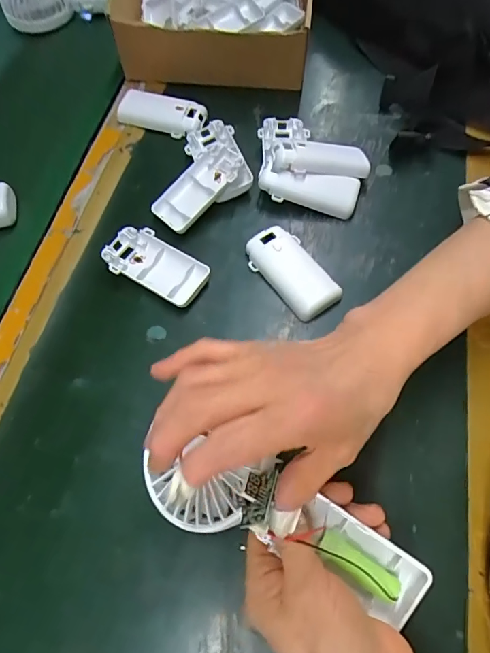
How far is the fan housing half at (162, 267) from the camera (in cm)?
38.0
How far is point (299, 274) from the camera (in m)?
0.368
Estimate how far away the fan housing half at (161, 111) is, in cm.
46.2
